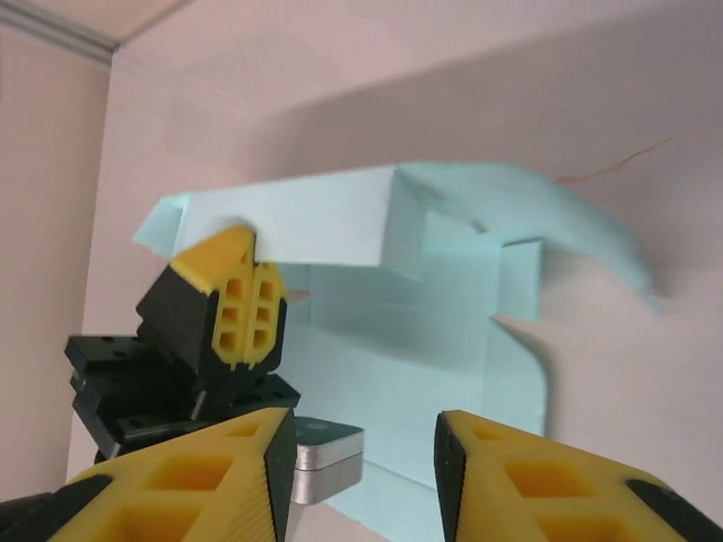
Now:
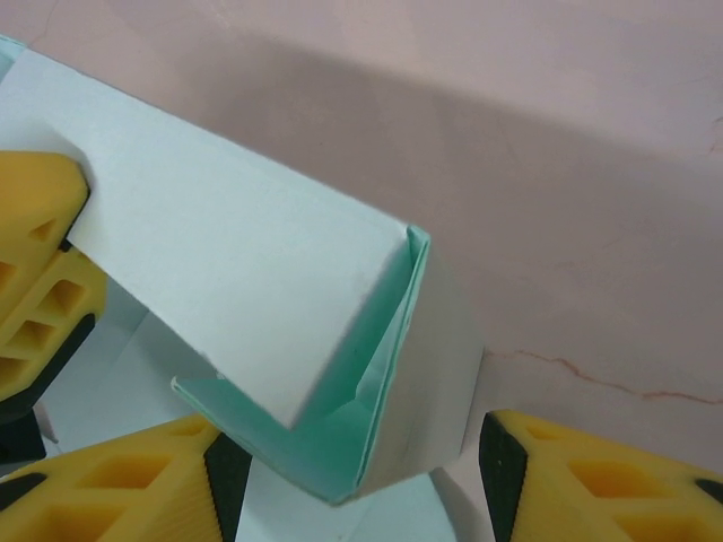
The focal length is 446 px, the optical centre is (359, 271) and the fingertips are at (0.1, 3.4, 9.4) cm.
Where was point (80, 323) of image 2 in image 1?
[280, 303]
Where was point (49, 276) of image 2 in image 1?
[256, 280]
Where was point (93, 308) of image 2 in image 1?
[281, 294]
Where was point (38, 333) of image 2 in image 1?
[265, 314]
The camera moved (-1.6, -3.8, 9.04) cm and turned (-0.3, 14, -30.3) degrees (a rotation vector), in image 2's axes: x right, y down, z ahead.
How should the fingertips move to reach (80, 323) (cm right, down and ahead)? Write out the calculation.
Same point in image 1: (280, 303)
Lens distortion: small
With the camera's turn undone = (280, 303) rotated by (0.3, -14, 30.3) degrees = (160, 226)
Shift in y = 226 - 323 = -97 px
Pixels from centre = 226 - 271 = -45 px
Depth = (focal length · move down - pixels from centre · move ahead) / shift = (446 · (-3.8) - (-45) · 9.04) / (-97) = (-1694.8 - (-406.8)) / (-97) = -1288 / (-97) = 13.3 cm
Right of the camera ≈ -8.5 cm
Down from the camera ≈ 1.6 cm
From the fingertips = (right, down, depth) - fingertips = (-8.5, 1.6, 13.3) - (0.1, 3.4, 9.4) = (-8.6, -1.8, 3.9) cm
Between the fingers? no
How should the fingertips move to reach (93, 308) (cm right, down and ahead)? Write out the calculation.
Same point in image 1: (281, 294)
Lens distortion: small
With the camera's turn undone = (281, 294) rotated by (0.3, -14, 30.3) degrees = (166, 218)
Shift in y = 218 - 308 = -90 px
Pixels from centre = 218 - 271 = -53 px
Depth = (focal length · move down - pixels from centre · move ahead) / shift = (446 · (-3.8) - (-53) · 9.04) / (-90) = (-1694.8 - (-479.12)) / (-90) = -1215.68 / (-90) = 13.5 cm
Right of the camera = (x - centre x) · depth / focal length = (93 - 359) · 13.5 / 446 = -8.1 cm
Down from the camera = (y - centre y) · depth / focal length = (308 - 271) · 13.5 / 446 = 1.1 cm
From the fingertips = (right, down, depth) - fingertips = (-8.1, 1.1, 13.5) - (0.1, 3.4, 9.4) = (-8.2, -2.3, 4.1) cm
Between the fingers? no
